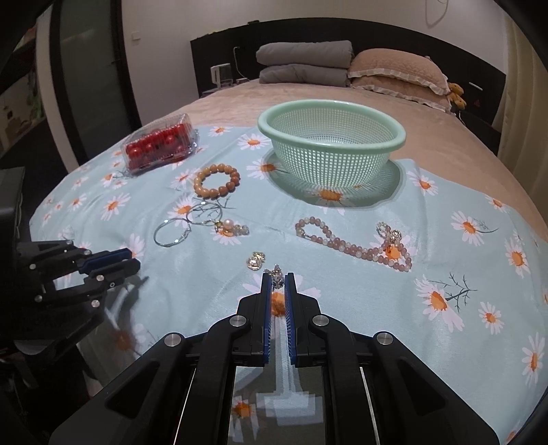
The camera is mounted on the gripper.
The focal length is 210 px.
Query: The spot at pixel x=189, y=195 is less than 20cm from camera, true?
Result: no
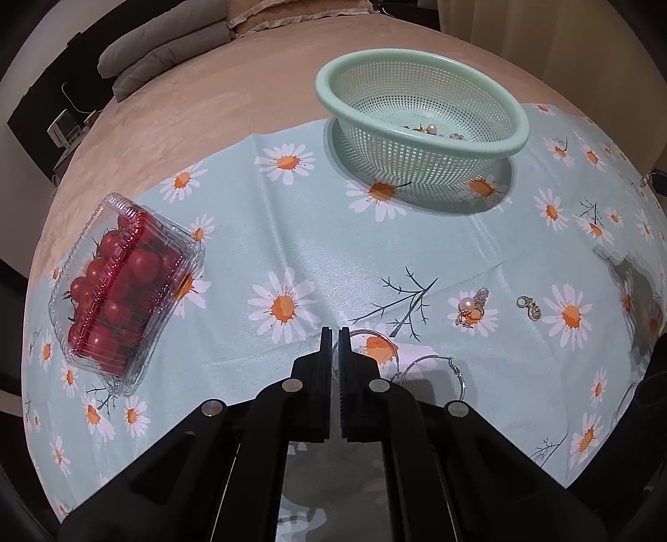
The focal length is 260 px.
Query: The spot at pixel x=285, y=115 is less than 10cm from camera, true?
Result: no
